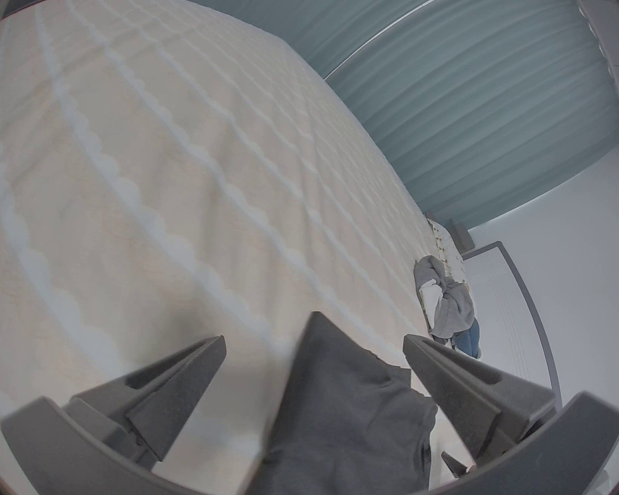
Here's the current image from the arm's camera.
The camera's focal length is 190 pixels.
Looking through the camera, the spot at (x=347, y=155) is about 0.474 m away.
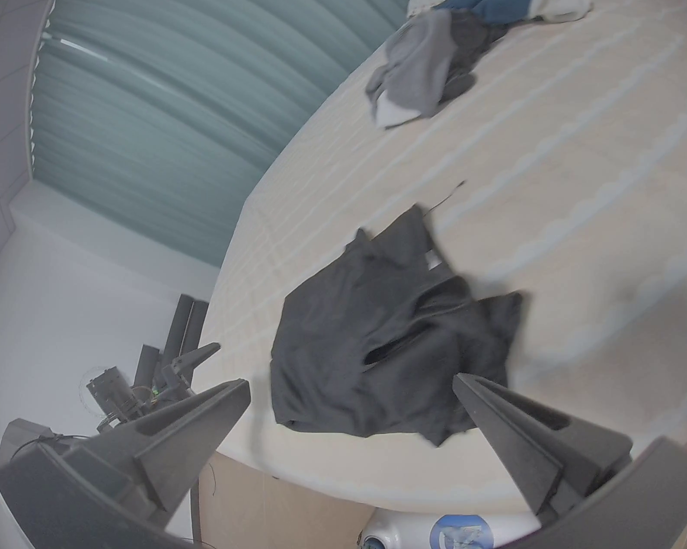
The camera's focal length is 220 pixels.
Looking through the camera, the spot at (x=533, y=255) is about 0.137 m away.
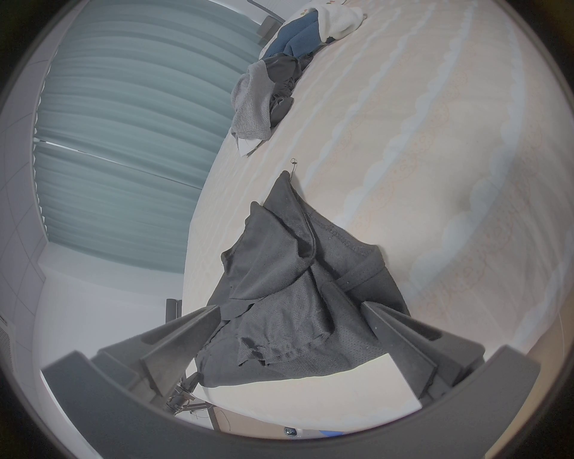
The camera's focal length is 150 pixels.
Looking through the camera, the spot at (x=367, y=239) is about 0.110 m away.
